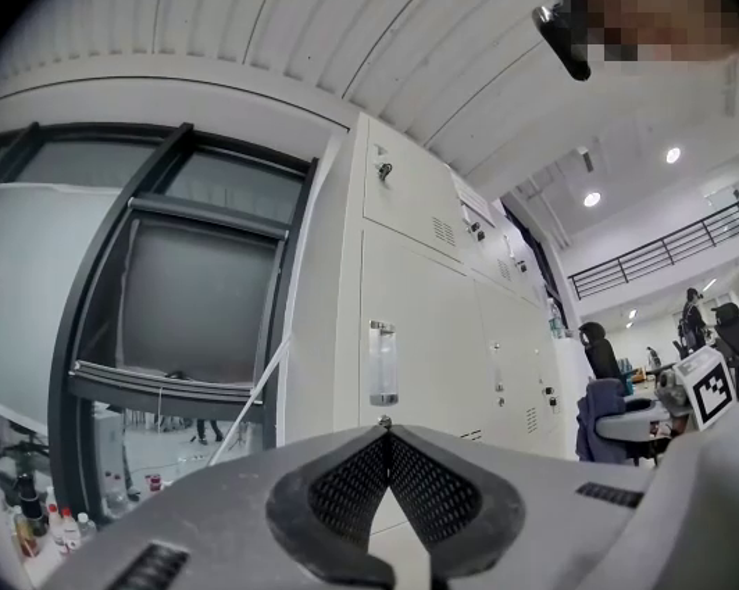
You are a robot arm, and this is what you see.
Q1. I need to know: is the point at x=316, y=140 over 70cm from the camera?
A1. yes

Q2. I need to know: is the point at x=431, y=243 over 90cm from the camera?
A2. no

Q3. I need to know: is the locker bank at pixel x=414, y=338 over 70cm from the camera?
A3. no

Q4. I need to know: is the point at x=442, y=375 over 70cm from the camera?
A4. no

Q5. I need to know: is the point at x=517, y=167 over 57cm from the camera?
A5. yes

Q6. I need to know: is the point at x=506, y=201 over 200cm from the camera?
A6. yes

